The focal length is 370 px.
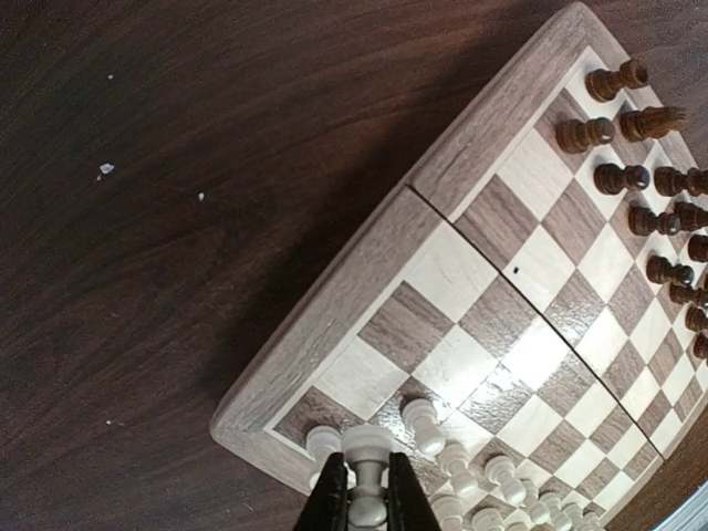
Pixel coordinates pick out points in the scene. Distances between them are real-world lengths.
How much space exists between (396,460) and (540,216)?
0.119 m

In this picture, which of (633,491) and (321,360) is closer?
(321,360)

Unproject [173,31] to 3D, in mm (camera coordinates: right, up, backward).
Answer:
(-94, 120, -139)

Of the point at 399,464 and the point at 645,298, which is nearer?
the point at 399,464

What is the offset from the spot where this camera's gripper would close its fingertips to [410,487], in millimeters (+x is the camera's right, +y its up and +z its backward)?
(9, 6, 19)

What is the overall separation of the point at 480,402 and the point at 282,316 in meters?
0.102

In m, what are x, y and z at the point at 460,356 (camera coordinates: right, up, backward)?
(0.042, -0.035, -0.158)

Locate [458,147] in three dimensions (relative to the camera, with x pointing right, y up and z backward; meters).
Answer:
(0.038, 0.052, -0.140)

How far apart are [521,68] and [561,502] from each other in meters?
0.253

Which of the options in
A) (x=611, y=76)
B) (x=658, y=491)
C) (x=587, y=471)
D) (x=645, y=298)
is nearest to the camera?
(x=611, y=76)

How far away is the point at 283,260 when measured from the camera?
16.7 cm

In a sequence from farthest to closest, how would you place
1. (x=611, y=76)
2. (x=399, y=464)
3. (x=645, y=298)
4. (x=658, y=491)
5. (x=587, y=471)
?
(x=658, y=491)
(x=587, y=471)
(x=645, y=298)
(x=611, y=76)
(x=399, y=464)

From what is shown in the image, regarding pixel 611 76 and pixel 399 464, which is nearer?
pixel 399 464

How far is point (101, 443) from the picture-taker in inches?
6.86

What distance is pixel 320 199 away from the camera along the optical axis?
0.537 feet

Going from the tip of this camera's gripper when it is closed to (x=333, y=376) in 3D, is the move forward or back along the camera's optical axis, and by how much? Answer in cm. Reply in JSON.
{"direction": "forward", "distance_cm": 6.0}

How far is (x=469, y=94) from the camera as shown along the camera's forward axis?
0.529 ft

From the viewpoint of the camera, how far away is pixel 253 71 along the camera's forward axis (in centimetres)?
14.9

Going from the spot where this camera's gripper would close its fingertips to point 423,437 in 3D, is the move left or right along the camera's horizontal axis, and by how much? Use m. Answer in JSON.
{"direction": "right", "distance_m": 0.022}

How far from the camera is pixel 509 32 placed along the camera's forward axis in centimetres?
15.7

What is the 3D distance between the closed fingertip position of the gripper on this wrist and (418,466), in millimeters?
89

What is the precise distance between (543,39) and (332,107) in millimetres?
105

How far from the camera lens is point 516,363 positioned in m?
0.162

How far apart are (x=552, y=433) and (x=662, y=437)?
118 mm

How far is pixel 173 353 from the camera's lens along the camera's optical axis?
0.169m

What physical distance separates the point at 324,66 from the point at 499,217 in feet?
0.339

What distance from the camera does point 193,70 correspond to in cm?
14.5
